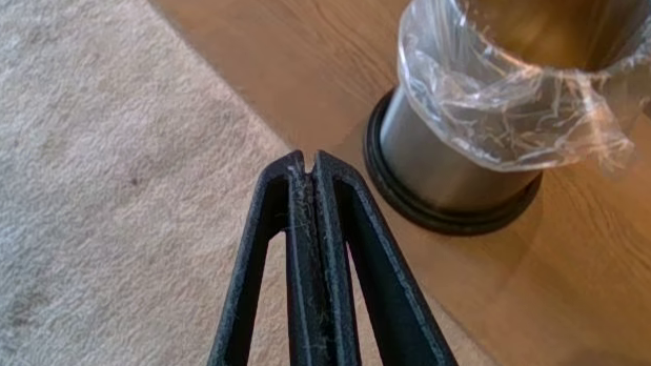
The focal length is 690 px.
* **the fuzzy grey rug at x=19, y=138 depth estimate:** 0.842 m.
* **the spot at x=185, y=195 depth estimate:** 0.840 m.
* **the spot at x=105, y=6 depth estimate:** 0.963 m.
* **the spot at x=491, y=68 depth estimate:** 0.606 m.
